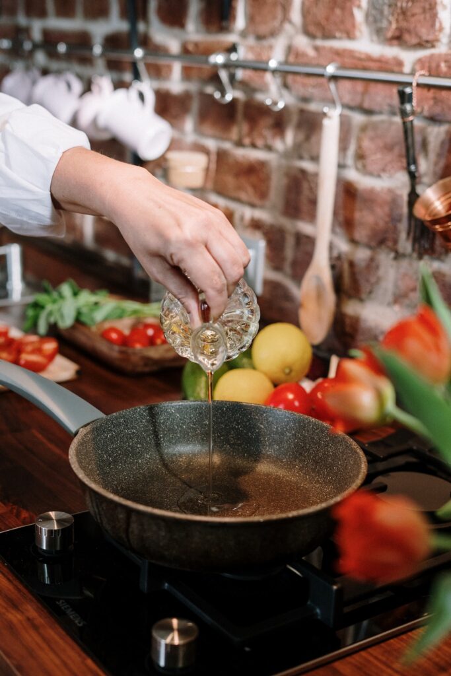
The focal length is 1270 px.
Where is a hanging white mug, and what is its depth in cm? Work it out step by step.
Position in the image: (136, 121)
Edges: (113, 92), (162, 154)
Span in the image = √((162 - 113)² + (154 - 92)²) = 79 px
Actual span ≈ 11.3 cm
Distance from the camera = focal length × actual span / span in the image = 1270 × 11.3 / 79 = 181.7 cm
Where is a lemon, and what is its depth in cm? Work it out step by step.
Position in the image: (282, 353)
Edges: (264, 327), (300, 379)
Span in the image = √((300 - 264)² + (379 - 327)²) = 63 px
Actual span ≈ 7.4 cm
Distance from the camera = focal length × actual span / span in the image = 1270 × 7.4 / 63 = 149.2 cm
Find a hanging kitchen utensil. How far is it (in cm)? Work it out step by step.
Position in the image: (325, 201)
Edges: (313, 343), (333, 63)
Span in the image = √((333 - 313)² + (343 - 63)²) = 281 px
Actual span ≈ 35.2 cm
Distance from the camera = focal length × actual span / span in the image = 1270 × 35.2 / 281 = 159.1 cm
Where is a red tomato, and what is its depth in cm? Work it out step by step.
Position in the image: (289, 398)
Edges: (270, 394), (310, 402)
Span in the image = √((310 - 270)² + (402 - 394)²) = 41 px
Actual span ≈ 4.4 cm
Distance from the camera = focal length × actual span / span in the image = 1270 × 4.4 / 41 = 136.3 cm
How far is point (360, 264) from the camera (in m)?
1.611
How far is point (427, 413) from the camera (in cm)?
90.7
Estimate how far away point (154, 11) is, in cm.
193.1
